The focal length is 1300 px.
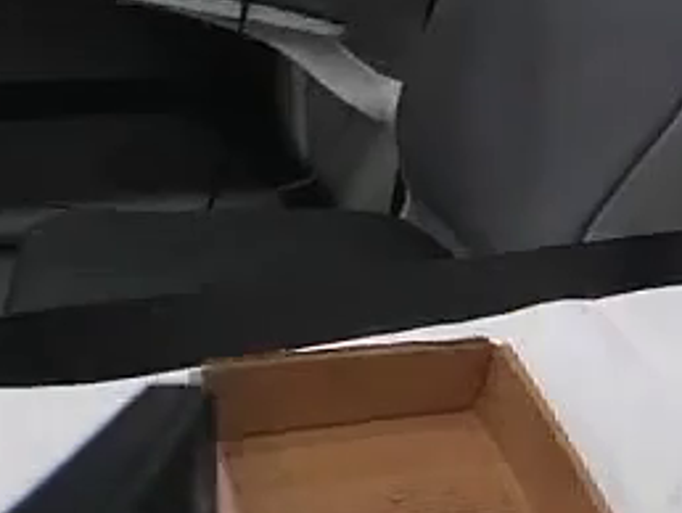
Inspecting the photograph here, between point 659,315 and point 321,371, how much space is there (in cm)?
23.2

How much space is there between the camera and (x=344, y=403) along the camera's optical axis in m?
0.620

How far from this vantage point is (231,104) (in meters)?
2.337

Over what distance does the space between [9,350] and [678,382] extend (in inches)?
13.30

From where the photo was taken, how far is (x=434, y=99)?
4.187ft

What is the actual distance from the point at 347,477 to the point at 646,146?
466 millimetres

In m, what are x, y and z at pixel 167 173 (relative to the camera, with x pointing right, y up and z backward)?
(-0.283, 0.138, -2.173)

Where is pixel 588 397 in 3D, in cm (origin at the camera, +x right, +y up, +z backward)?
(12.6, -7.2, -66.5)

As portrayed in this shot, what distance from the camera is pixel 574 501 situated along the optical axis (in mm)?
556

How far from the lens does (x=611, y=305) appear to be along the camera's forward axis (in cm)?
74.2

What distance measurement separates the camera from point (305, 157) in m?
2.149

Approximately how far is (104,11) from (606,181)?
1.788 meters

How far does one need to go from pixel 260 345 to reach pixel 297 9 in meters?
0.721

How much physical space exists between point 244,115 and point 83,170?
323 millimetres

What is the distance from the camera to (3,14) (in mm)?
2517

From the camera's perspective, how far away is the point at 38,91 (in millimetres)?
2199

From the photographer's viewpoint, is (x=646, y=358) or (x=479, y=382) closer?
(x=479, y=382)

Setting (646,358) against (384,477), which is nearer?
(384,477)

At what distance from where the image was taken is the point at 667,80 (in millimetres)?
949

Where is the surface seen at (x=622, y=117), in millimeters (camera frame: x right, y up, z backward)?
(218, 107, -992)
